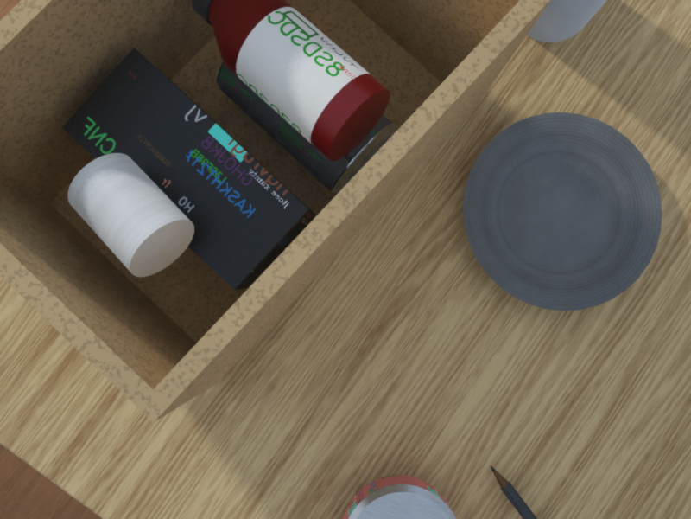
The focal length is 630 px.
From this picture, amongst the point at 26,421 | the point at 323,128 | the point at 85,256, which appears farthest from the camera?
the point at 26,421

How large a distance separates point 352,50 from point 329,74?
0.482 feet

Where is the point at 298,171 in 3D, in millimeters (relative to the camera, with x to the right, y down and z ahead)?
(-37, -68, 493)

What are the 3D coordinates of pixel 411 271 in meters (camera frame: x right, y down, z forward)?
(0.051, 0.009, 0.491)

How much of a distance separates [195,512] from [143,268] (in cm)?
21.8

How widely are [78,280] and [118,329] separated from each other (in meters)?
0.045

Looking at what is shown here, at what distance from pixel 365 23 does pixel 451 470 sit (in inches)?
13.87

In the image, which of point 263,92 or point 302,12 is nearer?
point 263,92

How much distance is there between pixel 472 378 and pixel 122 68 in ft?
1.077

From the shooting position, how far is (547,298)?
477 millimetres

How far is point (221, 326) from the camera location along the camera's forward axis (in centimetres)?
31.7

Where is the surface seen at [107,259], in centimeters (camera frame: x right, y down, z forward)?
(-18.1, 0.0, 48.3)

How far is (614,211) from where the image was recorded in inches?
19.37

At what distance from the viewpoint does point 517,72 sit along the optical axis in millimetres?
505

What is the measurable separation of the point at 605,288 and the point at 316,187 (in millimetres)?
233

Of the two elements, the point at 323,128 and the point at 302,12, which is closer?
the point at 323,128

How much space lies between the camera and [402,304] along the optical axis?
1.604 feet

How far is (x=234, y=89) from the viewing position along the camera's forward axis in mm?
446

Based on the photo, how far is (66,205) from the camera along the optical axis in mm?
488

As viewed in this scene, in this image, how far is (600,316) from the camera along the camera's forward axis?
0.490 metres

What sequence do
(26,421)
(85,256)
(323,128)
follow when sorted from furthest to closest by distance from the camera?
(26,421) > (85,256) > (323,128)

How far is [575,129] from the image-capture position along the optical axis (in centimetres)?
48.9

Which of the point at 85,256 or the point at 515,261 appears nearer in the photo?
the point at 85,256
